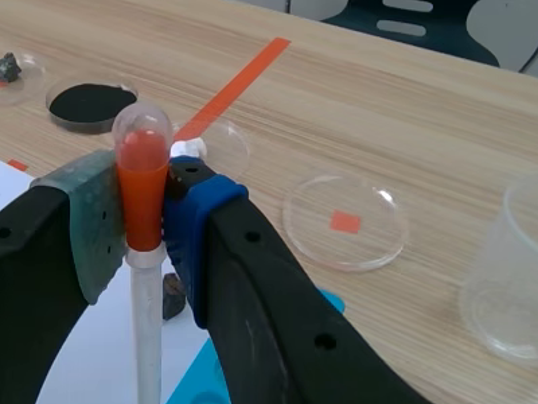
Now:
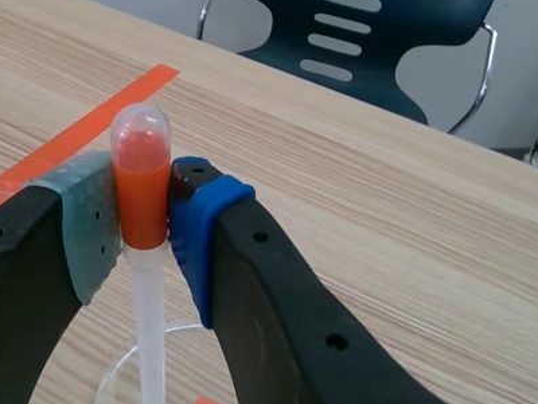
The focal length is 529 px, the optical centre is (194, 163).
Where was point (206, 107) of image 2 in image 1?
[313, 62]
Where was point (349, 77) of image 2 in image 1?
[423, 32]
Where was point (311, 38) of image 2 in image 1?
[385, 1]
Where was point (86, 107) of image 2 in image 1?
[236, 69]
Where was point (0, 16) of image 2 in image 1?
[162, 16]
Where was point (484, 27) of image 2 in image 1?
out of view
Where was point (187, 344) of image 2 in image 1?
[324, 188]
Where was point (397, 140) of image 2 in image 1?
[451, 73]
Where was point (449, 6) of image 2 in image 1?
out of view
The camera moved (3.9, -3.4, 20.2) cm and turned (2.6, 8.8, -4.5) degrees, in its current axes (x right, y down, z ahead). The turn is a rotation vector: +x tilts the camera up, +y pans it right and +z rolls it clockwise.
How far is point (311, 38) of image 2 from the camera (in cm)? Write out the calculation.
In image 1: (385, 1)
Lens distortion: small
With the camera's turn undone = (385, 1) rotated by (-2.6, -8.8, 4.5) degrees = (306, 45)
Shift in y = 45 - 38 = 7 px, too small to triangulate
Depth ≈ 105.9 cm
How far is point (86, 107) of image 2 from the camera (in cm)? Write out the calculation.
In image 1: (236, 69)
Lens distortion: small
With the camera's turn undone = (236, 69) rotated by (-2.6, -8.8, 4.5) degrees = (161, 94)
Shift in x = 161 - 86 = 75 px
Pixels from centre = 161 - 194 = -33 px
Depth = (focal length · move right - pixels from centre · move ahead) / shift = (529 · 3.9 - (-33) · 20.2) / 75 = (2063.1 - (-666.6)) / 75 = 2729.7 / 75 = 36.4 cm
